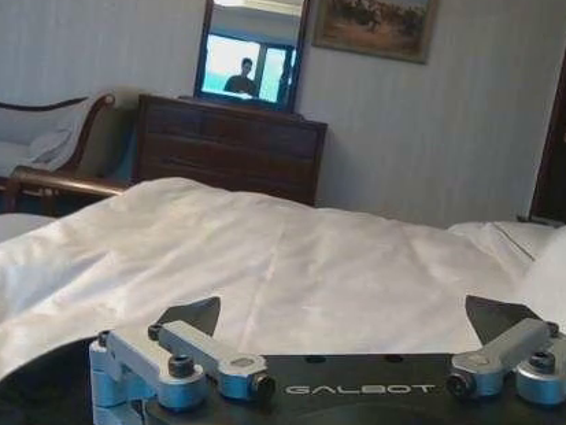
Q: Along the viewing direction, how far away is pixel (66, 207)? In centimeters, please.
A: Roughly 344.8 centimeters.
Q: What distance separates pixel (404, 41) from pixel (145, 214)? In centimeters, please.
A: Roughly 277.8 centimeters.
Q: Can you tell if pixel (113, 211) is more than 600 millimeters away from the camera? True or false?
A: True.
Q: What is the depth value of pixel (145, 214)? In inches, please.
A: Roughly 55.7 inches.
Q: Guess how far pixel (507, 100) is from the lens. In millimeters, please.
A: Roughly 3663 millimeters.
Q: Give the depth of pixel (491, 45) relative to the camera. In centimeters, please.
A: Roughly 360.5 centimeters.
